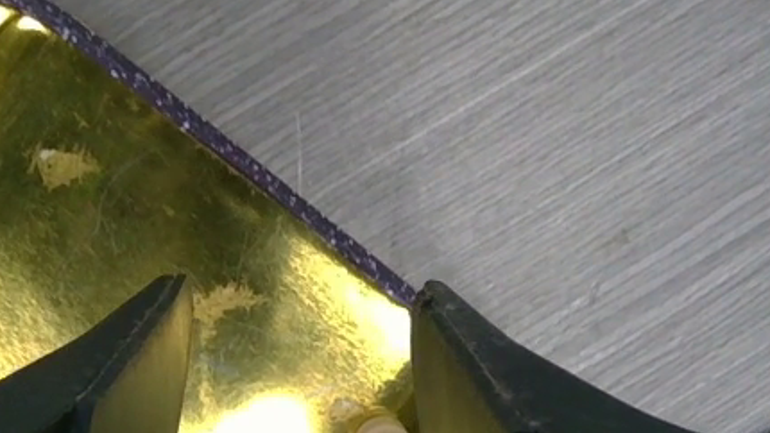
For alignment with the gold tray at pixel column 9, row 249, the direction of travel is left.
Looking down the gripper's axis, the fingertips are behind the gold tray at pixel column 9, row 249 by 4 centimeters.
